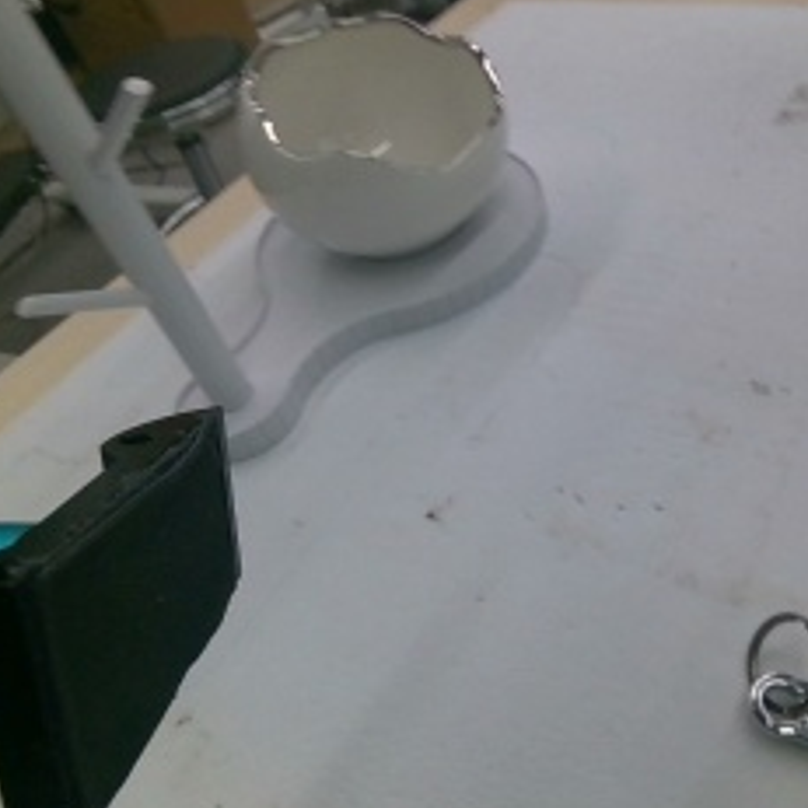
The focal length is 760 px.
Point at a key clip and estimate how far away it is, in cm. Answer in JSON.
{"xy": [785, 694], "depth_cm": 23.3}
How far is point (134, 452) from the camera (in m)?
0.082
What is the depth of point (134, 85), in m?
0.239
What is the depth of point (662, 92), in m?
0.505
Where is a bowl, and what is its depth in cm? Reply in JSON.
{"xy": [372, 96], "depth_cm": 42.2}
